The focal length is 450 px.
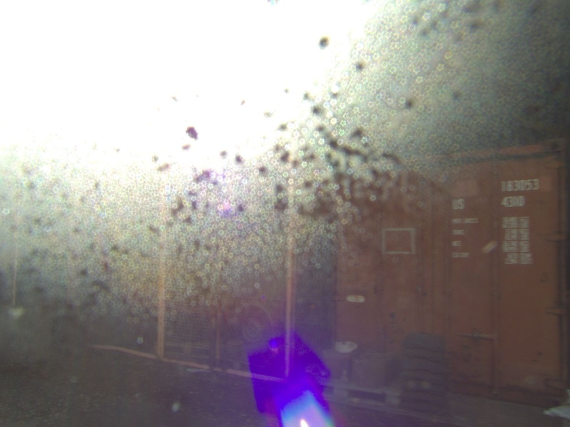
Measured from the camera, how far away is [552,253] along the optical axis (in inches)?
187

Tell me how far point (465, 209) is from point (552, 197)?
0.79 metres

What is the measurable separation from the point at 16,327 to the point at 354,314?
4549 mm

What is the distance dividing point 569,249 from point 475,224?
86 centimetres

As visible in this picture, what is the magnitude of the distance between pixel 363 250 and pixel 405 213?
661 millimetres

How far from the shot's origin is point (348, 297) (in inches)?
222

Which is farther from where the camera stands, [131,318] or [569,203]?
[131,318]

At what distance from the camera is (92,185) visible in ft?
23.7

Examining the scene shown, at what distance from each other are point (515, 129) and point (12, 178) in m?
17.4

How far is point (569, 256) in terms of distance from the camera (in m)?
4.65

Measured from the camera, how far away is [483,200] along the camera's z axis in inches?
200

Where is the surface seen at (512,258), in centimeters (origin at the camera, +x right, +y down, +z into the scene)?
(236, 46, 493)

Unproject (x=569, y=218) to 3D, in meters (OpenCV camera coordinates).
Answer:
(2.73, 0.06, 4.66)

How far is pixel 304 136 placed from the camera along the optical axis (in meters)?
5.56

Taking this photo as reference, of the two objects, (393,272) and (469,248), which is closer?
(469,248)

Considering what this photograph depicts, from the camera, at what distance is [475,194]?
5.12 meters

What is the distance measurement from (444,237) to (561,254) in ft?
3.52

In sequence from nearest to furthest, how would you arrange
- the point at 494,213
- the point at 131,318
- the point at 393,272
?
1. the point at 494,213
2. the point at 393,272
3. the point at 131,318

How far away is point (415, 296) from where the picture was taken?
5.32 meters

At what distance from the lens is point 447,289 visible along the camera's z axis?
513cm

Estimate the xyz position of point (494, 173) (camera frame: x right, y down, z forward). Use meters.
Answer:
(2.20, -0.40, 5.05)

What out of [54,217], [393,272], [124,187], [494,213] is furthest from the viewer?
[124,187]

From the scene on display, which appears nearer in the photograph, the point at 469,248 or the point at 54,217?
the point at 469,248
